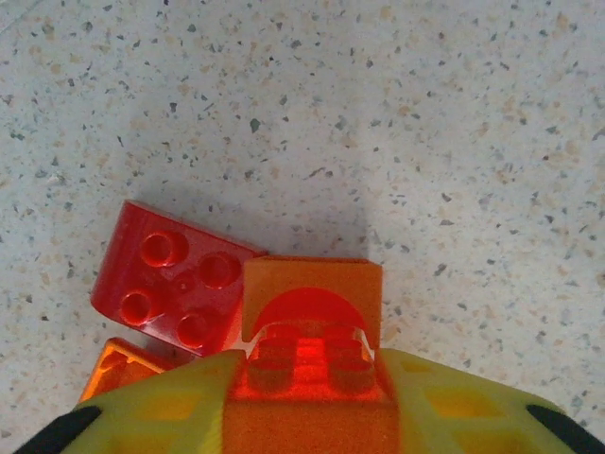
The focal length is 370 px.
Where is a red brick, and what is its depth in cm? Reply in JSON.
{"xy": [175, 280], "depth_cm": 9.9}
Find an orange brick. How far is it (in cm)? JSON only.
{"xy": [312, 303], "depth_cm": 8.4}
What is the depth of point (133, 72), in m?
0.121
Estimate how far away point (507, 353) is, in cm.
11.0
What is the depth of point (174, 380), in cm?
7.3
